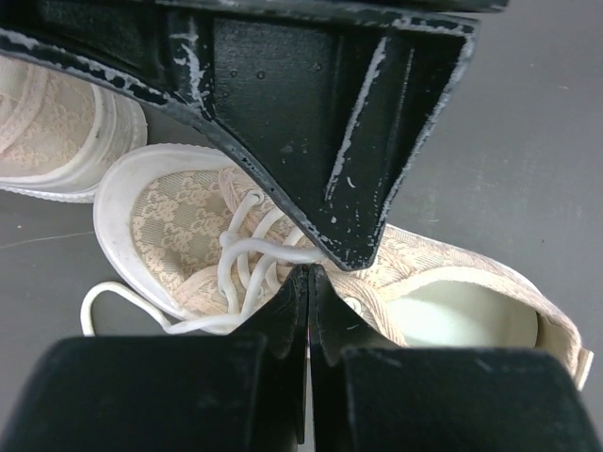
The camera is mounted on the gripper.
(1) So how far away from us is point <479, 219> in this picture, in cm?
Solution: I'd say 22.7cm.
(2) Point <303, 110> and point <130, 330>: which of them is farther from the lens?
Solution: Point <130, 330> is the farther one.
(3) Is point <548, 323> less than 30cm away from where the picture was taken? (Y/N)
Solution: Y
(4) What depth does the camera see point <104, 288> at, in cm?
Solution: Its depth is about 23.0cm.
